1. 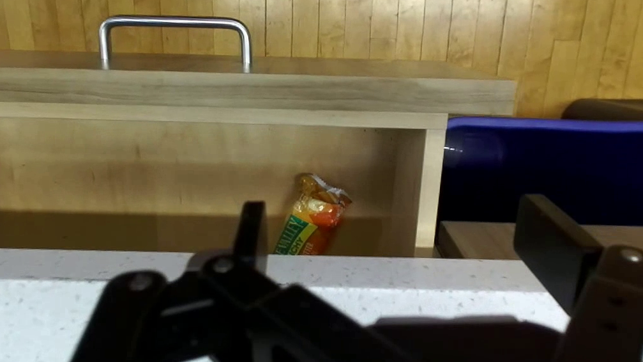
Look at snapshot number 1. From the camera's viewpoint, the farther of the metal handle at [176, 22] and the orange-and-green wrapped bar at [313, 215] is the orange-and-green wrapped bar.
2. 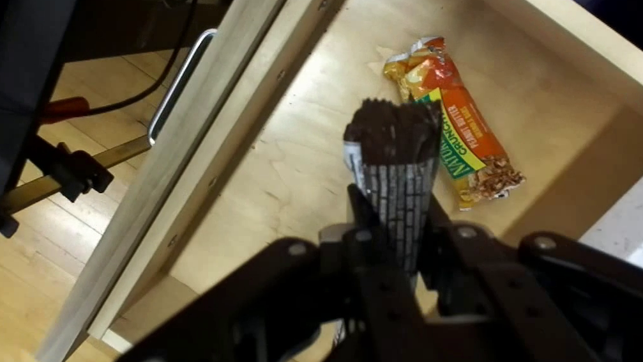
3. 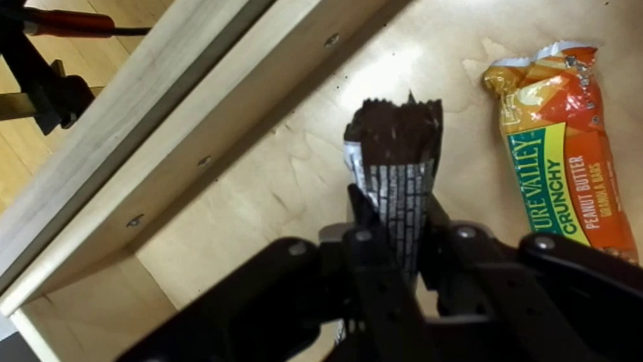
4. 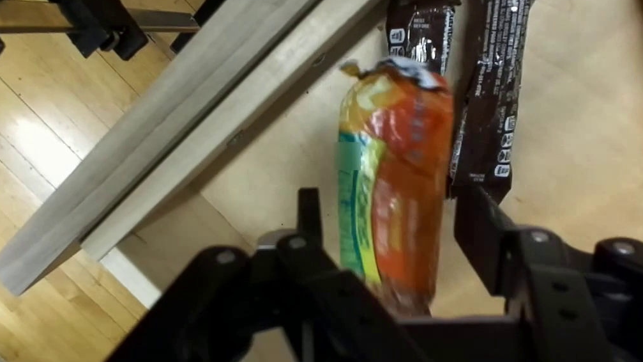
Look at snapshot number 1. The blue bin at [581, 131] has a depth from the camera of 62 centimetres.
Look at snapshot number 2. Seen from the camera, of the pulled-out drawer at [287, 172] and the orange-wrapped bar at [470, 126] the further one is the pulled-out drawer.
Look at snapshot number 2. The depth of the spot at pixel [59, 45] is 31 centimetres.
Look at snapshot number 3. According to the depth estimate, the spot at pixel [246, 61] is 18 centimetres from the camera.
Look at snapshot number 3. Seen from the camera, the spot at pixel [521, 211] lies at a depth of 25 centimetres.
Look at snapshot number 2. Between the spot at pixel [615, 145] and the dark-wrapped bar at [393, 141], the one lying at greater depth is the spot at pixel [615, 145].
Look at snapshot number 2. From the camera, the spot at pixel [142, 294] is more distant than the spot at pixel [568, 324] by 31 centimetres.
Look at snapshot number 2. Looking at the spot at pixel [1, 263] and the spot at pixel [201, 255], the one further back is the spot at pixel [1, 263].
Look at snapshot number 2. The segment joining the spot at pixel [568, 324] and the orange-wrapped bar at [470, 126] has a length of 26 centimetres.
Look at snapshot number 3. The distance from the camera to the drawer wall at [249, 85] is 20 centimetres.
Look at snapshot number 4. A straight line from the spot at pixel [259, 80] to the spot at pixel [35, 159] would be 118 centimetres long.
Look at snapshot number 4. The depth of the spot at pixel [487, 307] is 30 centimetres.
